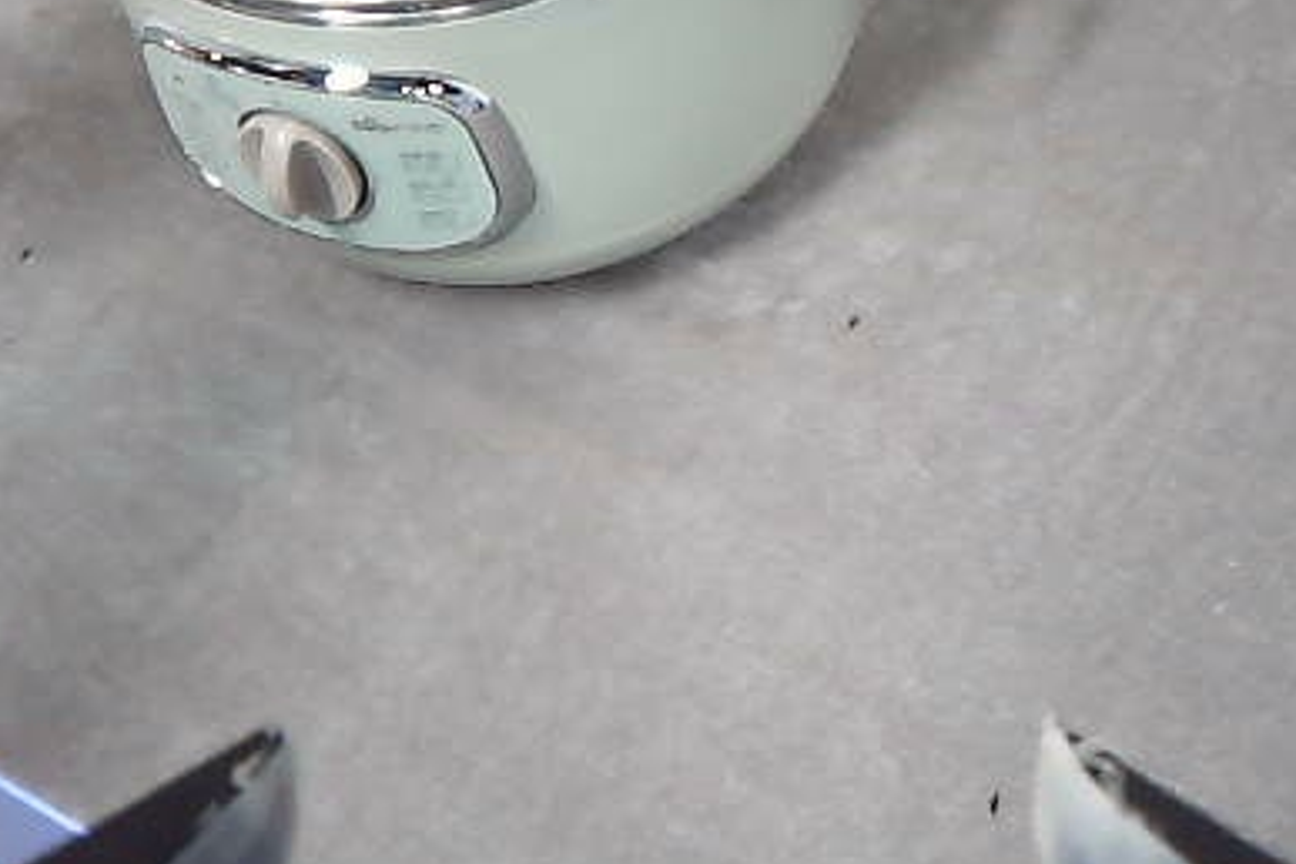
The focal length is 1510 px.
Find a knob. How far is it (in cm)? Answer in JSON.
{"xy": [299, 162], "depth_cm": 43.2}
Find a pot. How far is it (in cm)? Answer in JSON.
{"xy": [537, 115], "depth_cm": 42.3}
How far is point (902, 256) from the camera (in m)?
0.499
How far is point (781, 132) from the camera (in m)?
0.486
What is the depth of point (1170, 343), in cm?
47.1
